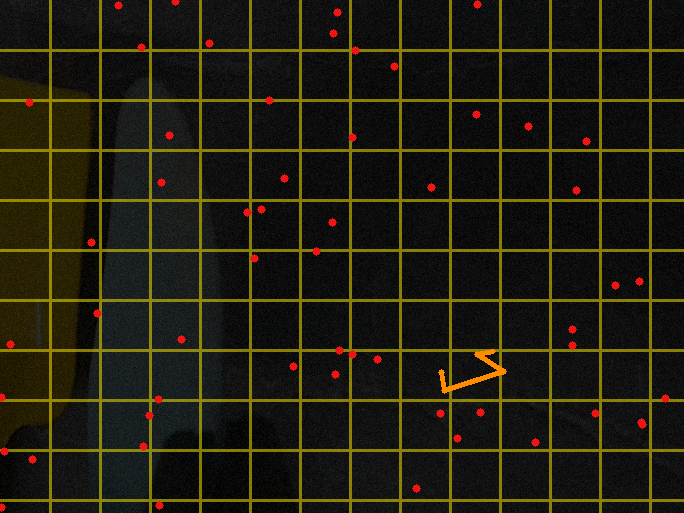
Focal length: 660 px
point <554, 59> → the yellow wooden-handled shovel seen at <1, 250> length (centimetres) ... 15.0
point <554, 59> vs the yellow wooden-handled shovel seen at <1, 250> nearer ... point <554, 59>
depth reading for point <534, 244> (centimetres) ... 14.9
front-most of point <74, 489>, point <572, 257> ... point <572, 257>
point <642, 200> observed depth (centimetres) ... 14.3
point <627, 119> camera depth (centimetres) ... 14.3
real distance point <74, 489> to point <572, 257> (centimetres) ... 13.7
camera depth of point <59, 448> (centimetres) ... 18.6
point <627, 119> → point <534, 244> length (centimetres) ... 3.0
